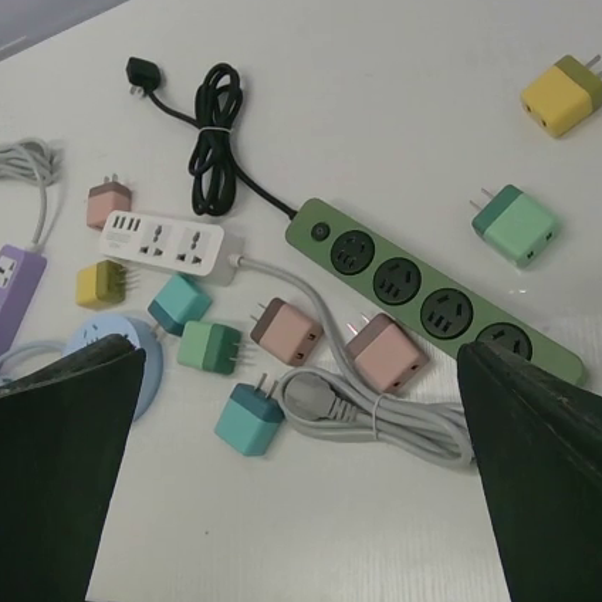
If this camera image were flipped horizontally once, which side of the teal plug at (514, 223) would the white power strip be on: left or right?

right

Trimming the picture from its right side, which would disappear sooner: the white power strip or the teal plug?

the teal plug

